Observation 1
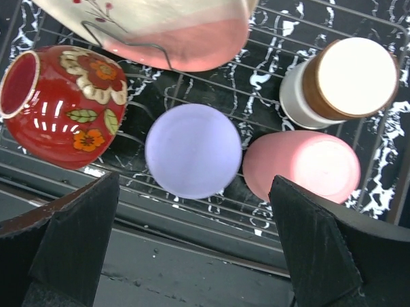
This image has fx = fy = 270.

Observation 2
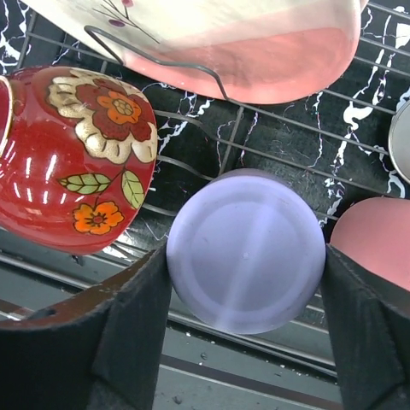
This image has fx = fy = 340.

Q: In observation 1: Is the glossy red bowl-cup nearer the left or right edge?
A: Left
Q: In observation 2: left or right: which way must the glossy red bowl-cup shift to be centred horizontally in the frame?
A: Right
